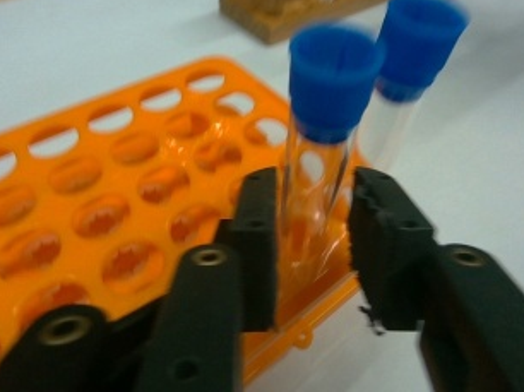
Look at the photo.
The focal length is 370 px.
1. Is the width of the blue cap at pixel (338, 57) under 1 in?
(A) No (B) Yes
(B) Yes
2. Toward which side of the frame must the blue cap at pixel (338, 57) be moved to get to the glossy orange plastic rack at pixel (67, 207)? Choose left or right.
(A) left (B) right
(A) left
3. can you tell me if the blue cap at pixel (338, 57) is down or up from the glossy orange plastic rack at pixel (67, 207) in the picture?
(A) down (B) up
(B) up
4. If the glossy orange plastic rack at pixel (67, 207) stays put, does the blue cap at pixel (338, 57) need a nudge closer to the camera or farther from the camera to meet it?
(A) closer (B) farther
(B) farther
